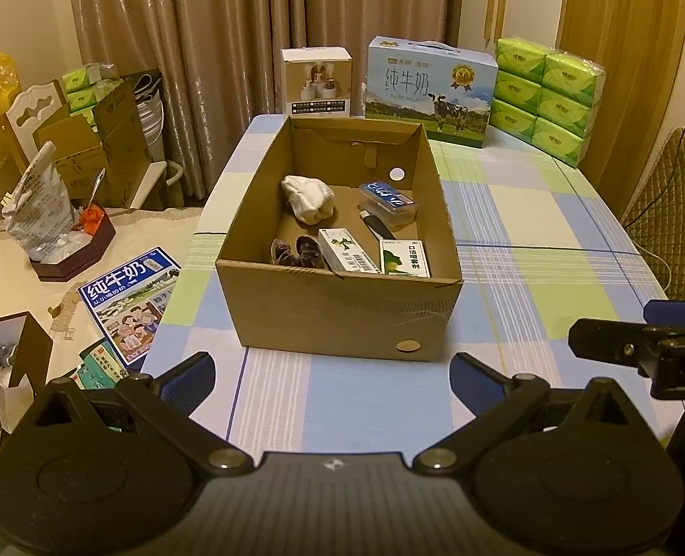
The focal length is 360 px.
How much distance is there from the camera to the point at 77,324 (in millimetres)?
702

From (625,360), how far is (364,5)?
1.583m

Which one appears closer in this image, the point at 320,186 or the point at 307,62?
the point at 320,186

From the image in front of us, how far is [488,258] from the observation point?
50.0 cm

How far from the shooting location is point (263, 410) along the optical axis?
0.337m

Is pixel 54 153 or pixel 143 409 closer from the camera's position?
pixel 143 409

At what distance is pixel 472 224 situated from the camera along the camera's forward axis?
550mm

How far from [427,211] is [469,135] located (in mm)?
383

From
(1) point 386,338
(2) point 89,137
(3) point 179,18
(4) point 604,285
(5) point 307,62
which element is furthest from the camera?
(3) point 179,18

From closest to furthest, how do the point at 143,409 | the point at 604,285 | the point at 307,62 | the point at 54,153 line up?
the point at 143,409
the point at 604,285
the point at 307,62
the point at 54,153

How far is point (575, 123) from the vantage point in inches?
25.23

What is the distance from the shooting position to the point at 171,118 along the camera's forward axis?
4.825ft

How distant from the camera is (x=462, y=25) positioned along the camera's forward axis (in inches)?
46.76

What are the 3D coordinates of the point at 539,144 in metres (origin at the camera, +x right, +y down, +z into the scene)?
(0.489, -0.327, 0.749)

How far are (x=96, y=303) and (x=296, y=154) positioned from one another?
49.8 centimetres

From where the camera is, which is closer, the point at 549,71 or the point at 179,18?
the point at 549,71

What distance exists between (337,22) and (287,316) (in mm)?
1474

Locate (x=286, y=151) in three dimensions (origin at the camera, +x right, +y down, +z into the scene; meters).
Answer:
(-0.087, -0.195, 0.528)

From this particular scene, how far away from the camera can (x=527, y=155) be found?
731 mm

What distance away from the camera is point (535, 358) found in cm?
38.1

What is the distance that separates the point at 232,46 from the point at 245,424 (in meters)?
1.602

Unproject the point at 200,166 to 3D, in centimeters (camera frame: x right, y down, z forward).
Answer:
(-74.7, -58.7, 173.5)

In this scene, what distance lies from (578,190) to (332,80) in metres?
0.570
